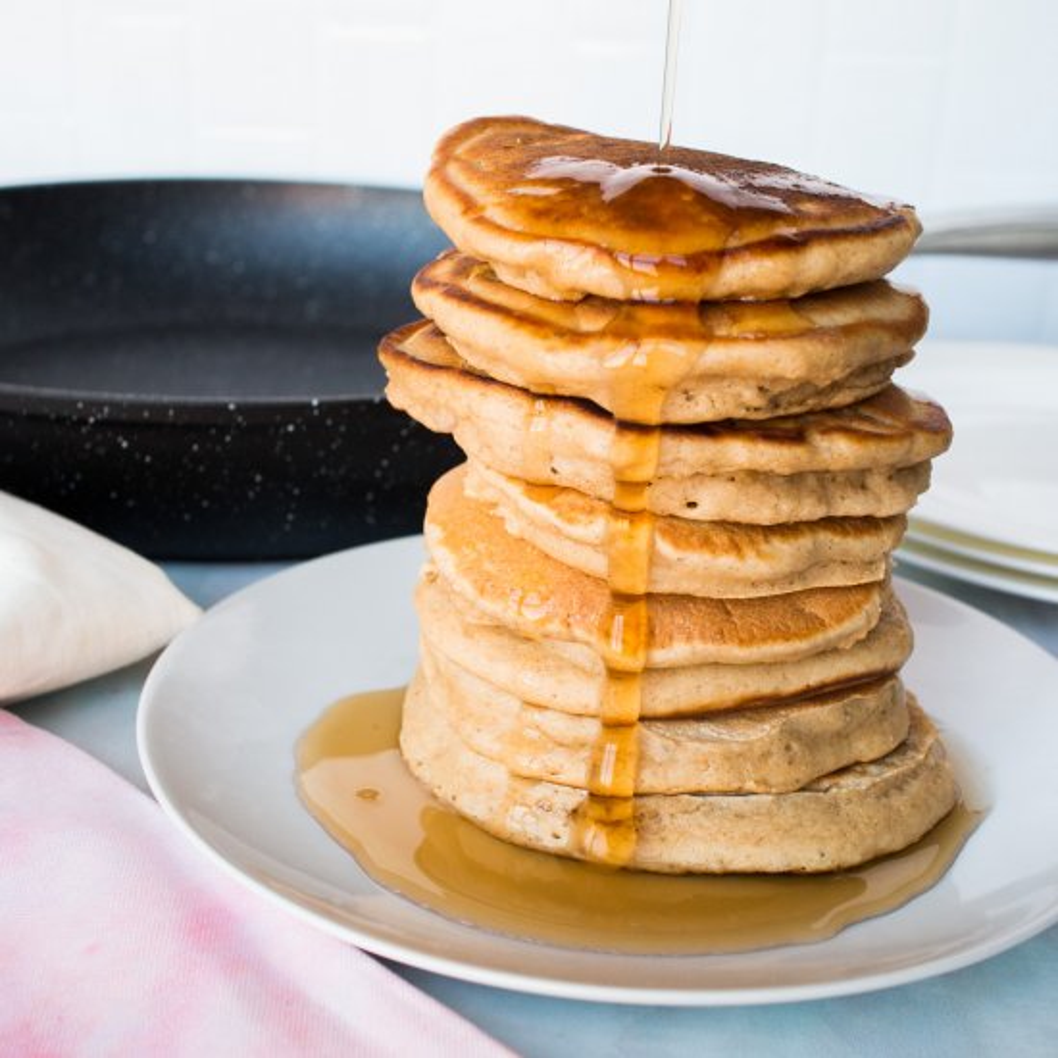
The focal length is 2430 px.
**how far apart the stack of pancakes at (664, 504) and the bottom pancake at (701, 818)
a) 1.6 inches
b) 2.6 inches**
b

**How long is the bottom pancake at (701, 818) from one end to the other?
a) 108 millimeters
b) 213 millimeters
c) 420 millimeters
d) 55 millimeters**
a

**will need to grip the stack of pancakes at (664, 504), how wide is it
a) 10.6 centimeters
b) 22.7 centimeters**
a

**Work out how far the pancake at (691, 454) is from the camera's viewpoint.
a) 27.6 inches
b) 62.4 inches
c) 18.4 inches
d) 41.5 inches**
c

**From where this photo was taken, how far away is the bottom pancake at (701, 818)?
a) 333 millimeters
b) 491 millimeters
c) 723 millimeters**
b

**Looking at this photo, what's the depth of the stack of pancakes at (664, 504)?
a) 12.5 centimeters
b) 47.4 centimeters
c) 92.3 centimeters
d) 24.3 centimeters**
b

